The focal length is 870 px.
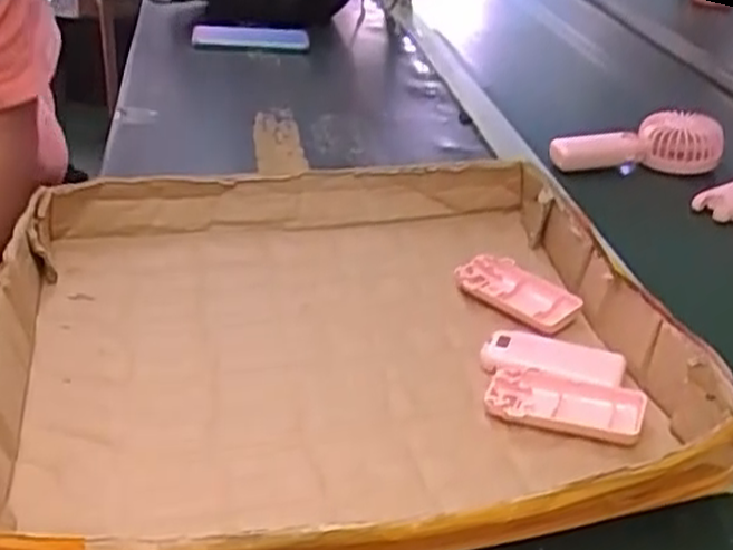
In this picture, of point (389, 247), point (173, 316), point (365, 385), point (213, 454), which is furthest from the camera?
point (389, 247)

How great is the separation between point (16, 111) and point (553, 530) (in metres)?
0.495

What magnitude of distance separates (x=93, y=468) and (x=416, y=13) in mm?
1167

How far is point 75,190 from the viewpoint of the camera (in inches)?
25.31

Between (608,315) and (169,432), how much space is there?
30.6 centimetres

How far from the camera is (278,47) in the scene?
1.087 meters

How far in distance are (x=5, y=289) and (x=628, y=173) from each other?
608mm

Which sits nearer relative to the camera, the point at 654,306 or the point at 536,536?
the point at 536,536

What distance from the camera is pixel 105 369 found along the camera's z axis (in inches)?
22.14

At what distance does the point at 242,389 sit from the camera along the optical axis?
1.835ft

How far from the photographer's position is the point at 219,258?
66.4 centimetres

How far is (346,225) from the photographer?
704 millimetres

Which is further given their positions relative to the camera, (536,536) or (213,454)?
(213,454)

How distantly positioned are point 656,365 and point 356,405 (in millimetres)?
191

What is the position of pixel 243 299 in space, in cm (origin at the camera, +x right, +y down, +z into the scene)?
(-9.2, 1.8, 65.6)

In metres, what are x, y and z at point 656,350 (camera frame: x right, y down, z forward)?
(0.183, 0.048, 0.541)

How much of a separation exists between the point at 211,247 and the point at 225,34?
474 millimetres

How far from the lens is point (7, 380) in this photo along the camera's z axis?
0.529m

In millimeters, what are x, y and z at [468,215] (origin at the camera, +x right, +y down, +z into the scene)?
(84, -49, 720)

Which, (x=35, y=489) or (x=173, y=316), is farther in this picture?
(x=173, y=316)

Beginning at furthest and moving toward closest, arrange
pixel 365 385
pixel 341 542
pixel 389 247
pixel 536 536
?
pixel 389 247, pixel 365 385, pixel 536 536, pixel 341 542

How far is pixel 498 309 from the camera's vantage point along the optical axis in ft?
2.078

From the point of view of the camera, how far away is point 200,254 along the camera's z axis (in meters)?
0.668
